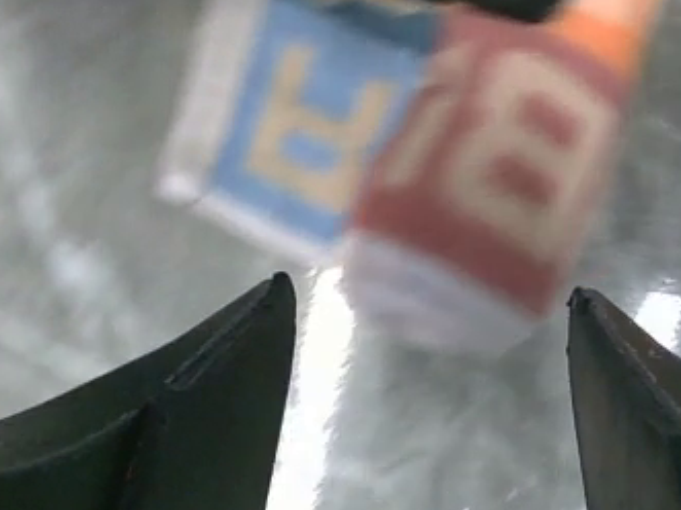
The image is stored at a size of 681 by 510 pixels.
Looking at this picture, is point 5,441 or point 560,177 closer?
point 5,441

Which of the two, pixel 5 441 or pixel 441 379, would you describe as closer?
pixel 5 441

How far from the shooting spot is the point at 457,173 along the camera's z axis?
182mm

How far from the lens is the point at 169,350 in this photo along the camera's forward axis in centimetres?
11.3

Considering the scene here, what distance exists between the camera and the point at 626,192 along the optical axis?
0.749 feet

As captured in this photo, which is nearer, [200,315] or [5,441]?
[5,441]

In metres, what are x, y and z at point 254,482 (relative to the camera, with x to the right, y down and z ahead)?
(-0.013, 0.035, 0.128)

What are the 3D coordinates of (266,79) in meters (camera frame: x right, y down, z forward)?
(-0.022, -0.053, 0.246)

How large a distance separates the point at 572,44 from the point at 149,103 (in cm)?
13.2

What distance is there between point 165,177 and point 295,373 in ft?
0.233

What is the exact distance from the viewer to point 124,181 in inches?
10.09

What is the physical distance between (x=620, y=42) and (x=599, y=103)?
0.017m

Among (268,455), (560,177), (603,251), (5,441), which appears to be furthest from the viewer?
(603,251)

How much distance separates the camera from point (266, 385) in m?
0.133

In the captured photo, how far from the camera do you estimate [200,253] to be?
0.831 ft

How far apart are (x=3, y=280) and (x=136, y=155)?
57mm

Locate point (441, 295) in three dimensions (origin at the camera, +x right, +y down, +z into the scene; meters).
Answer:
(0.024, 0.009, 0.186)

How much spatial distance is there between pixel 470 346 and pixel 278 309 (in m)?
0.069

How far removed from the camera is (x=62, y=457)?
0.251 feet

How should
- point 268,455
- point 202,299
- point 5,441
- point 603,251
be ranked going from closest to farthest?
point 5,441 < point 268,455 < point 603,251 < point 202,299

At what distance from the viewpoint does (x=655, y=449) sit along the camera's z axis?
0.080 m

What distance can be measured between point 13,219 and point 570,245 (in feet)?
0.566

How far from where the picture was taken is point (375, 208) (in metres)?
0.190
